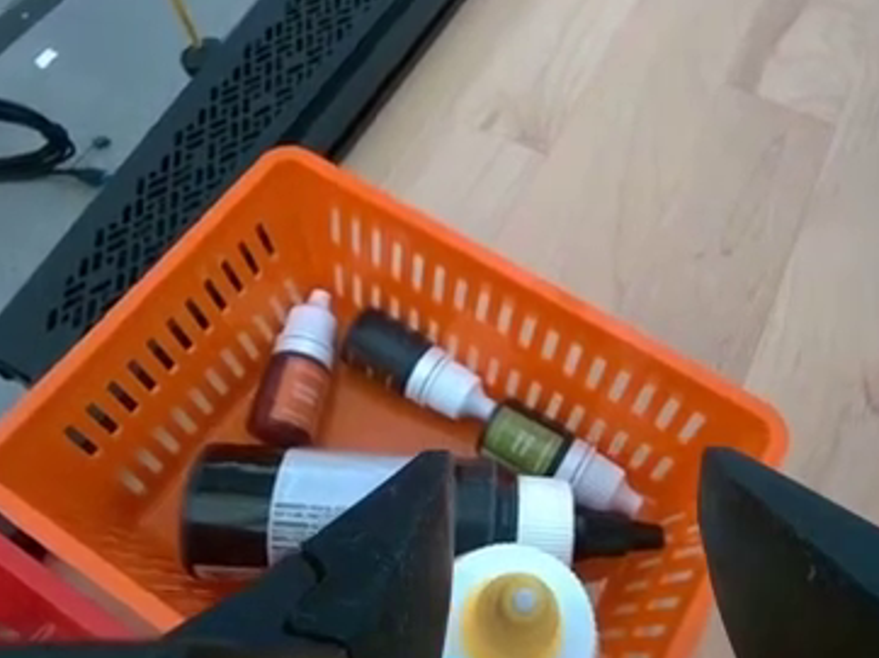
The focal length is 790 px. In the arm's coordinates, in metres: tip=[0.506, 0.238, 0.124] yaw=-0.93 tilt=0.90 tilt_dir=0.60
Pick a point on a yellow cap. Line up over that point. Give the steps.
Yellow cap: pixel (518, 627)
Where the gripper would land: (516, 638)
Error right in the image: about -0.007 m
Error up in the image: about -0.017 m
Image right, in the arm's axes = (cos(yaw), sin(yaw)) = (cos(-0.93), sin(-0.93)) = (0.598, -0.802)
Image up, in the arm's axes = (-sin(yaw), cos(yaw)) = (0.802, 0.598)
Move = error right * image right + error up * image up = -0.007 * (0.598, -0.802) + (-0.017) * (0.802, 0.598) = (-0.018, -0.005) m
Target = tip + move = (0.506, 0.238) + (-0.018, -0.005) = (0.488, 0.233) m
Length of the move = sqrt((-0.018)^2 + (-0.005)^2) = 0.019 m
Lined up to begin with (within 0.02 m)? 0.019 < 0.02, so yes
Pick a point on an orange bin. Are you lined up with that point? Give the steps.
Orange bin: pixel (180, 382)
Where the gripper would land: (516, 638)
Error right in the image: about -0.091 m
Error up in the image: about 0.058 m
Image right, in the arm's axes = (cos(yaw), sin(yaw)) = (cos(-0.93), sin(-0.93)) = (0.598, -0.802)
Image up, in the arm's axes = (-sin(yaw), cos(yaw)) = (0.802, 0.598)
Move = error right * image right + error up * image up = -0.091 * (0.598, -0.802) + 0.058 * (0.802, 0.598) = (-0.008, 0.108) m
Target = tip + move = (0.506, 0.238) + (-0.008, 0.108) = (0.498, 0.346) m
Length of the move = sqrt((-0.008)^2 + 0.108^2) = 0.108 m
Lined up (within 0.02 m)? 0.108 >= 0.02, so no
